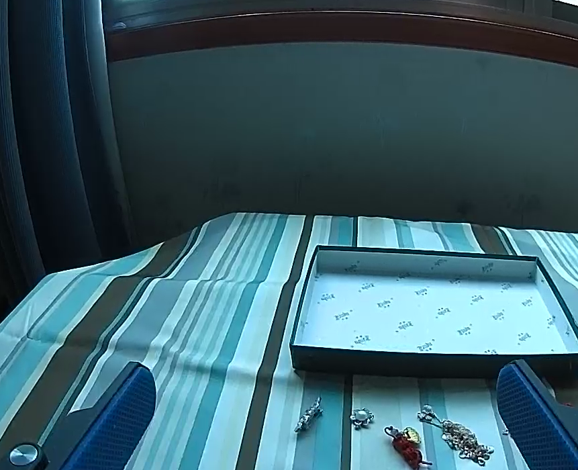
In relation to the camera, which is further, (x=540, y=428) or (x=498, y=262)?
(x=498, y=262)

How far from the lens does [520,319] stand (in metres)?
0.47

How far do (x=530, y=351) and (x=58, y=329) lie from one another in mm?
613

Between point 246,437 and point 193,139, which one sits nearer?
point 246,437

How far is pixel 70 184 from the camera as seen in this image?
0.86 meters

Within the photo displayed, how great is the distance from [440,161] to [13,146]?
98.8 centimetres

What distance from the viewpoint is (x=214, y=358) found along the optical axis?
17.61 inches

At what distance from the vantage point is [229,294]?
0.56 m

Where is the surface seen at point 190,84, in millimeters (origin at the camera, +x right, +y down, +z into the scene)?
(-246, -369, 947)

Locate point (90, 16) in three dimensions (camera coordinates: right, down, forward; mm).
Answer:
(-484, -522, 807)

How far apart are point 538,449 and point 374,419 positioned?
0.31 m

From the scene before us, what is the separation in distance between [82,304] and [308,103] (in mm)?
660

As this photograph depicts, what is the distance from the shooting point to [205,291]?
56.7cm

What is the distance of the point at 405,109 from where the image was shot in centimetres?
90.4

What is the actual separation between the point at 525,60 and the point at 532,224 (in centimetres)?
44.3

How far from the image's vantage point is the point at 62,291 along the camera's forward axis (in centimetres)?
57.6

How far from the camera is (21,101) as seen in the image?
744mm

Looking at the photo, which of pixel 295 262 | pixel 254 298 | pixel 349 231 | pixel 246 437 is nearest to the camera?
pixel 246 437

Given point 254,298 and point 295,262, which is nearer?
point 254,298

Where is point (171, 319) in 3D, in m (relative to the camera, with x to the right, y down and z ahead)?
(-0.155, 0.108, 0.517)

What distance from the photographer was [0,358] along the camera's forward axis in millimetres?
438

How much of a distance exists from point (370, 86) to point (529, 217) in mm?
548

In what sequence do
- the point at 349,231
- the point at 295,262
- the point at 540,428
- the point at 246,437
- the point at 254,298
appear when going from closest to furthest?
1. the point at 540,428
2. the point at 246,437
3. the point at 254,298
4. the point at 295,262
5. the point at 349,231
